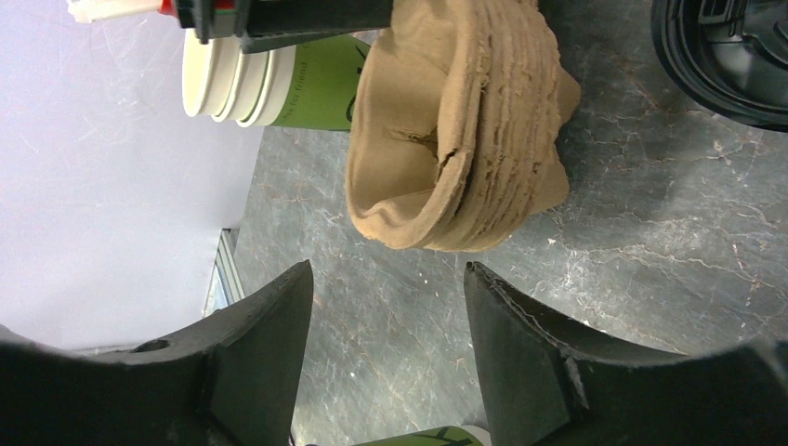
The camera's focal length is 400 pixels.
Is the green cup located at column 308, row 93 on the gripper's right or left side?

left

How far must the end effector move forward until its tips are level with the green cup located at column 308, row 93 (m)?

0.150 m

